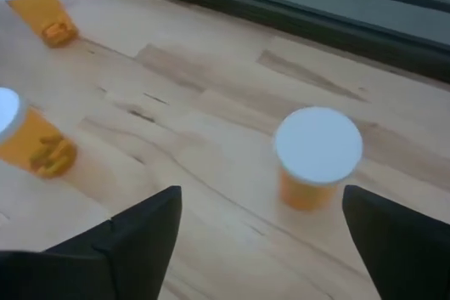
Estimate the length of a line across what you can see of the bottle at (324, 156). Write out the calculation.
Real size: about 4.1 cm
Edges: (280, 162), (361, 152)
Apparent size = sqrt((361 - 280)^2 + (162 - 152)^2) = 82 px
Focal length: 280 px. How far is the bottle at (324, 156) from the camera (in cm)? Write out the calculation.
Depth = focal length * real size / apparent size = 280 * 4.1 / 82 = 14.0 cm
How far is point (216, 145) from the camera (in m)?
0.23
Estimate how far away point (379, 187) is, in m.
0.20
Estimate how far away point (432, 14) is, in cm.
24.6
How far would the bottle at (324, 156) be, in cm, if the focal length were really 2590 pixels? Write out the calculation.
Depth = focal length * real size / apparent size = 2590 * 4.1 / 82 = 129.5 cm
